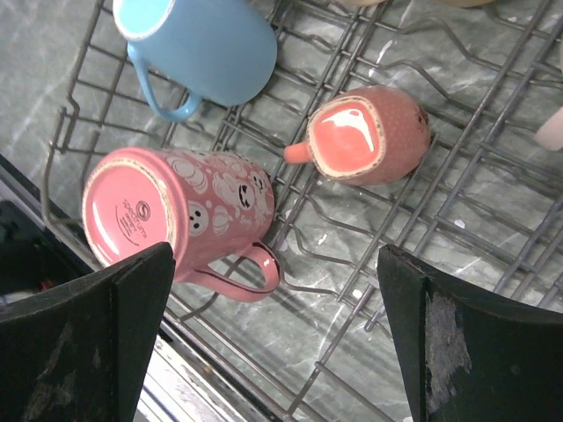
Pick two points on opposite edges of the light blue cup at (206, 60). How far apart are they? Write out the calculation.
Real size: about 11.1 cm
Edge pixels: (130, 60), (275, 60)
Apparent size = 275 - 130 = 145 px
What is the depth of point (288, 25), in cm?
29.7
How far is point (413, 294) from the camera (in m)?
0.108
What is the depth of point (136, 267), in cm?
11.1
